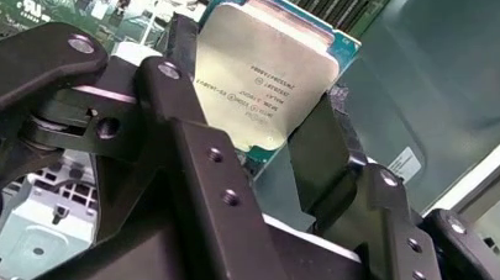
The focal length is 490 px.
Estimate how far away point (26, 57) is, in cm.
9.1
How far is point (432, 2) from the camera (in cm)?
26.2
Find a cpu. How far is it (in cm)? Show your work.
Position in the image: (269, 78)
Opposite edges: (197, 36), (314, 105)
Apparent size = √((314 - 197)² + (105 - 36)²) = 136 px
Real size ≈ 4.2 cm
Depth = focal length × real size / apparent size = 490 × 4.2 / 136 = 15.1 cm
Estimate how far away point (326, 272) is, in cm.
8.6
